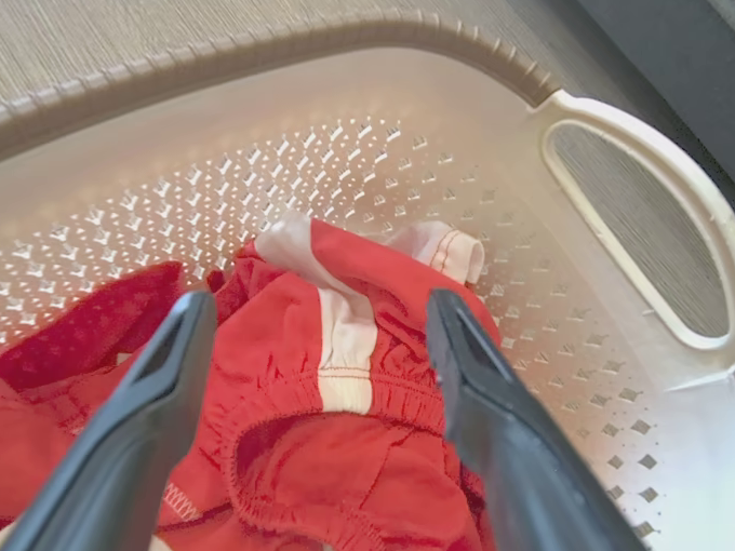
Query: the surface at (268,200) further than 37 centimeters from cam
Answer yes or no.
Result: No
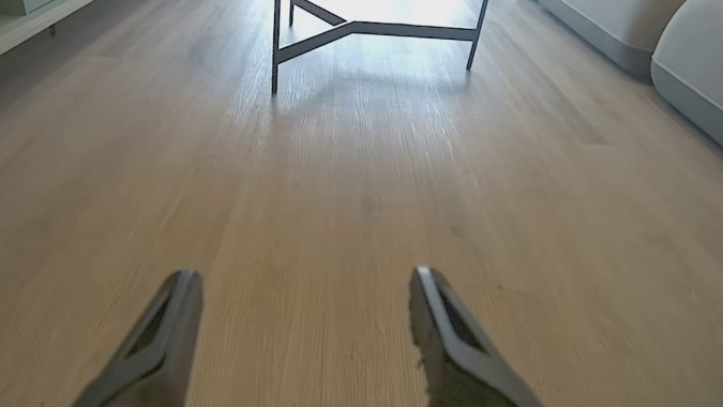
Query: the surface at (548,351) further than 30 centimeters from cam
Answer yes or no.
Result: Yes
